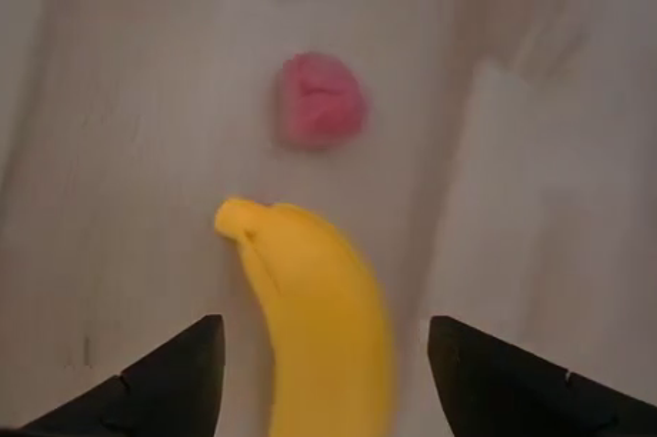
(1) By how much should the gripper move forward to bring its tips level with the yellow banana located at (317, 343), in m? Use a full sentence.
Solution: Along the gripper's pointing direction, the yellow banana located at (317, 343) lies ahead of the fingertips by 0.021 meters.
